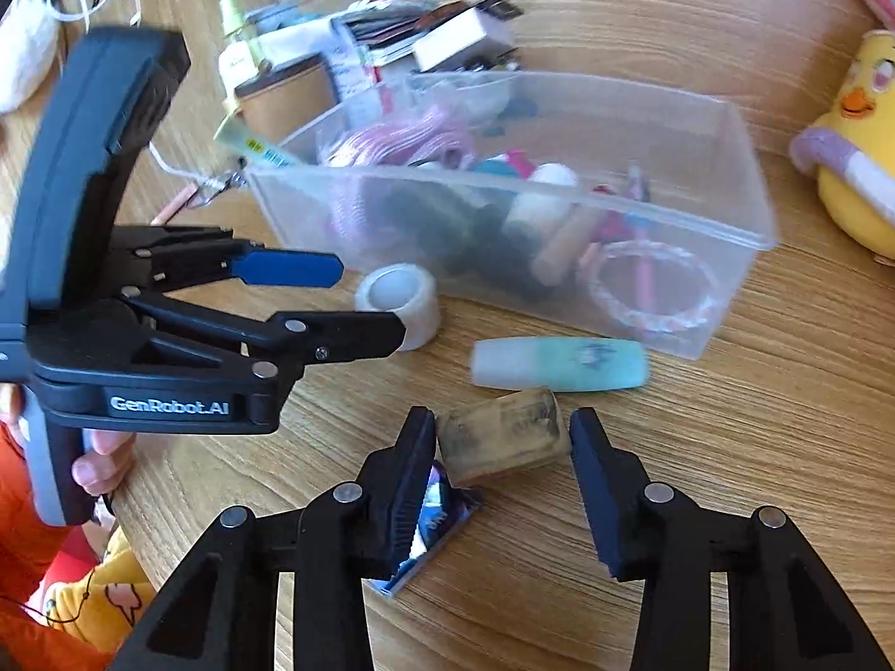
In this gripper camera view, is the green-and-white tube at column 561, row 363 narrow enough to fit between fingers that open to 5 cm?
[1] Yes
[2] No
[1] Yes
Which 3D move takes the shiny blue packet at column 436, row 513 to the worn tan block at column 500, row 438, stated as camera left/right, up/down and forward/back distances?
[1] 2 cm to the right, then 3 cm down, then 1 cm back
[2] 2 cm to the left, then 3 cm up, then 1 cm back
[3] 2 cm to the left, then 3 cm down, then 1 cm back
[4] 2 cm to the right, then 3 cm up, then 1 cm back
[4] 2 cm to the right, then 3 cm up, then 1 cm back
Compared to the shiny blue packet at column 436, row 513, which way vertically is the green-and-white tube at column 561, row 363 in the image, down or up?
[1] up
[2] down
[1] up
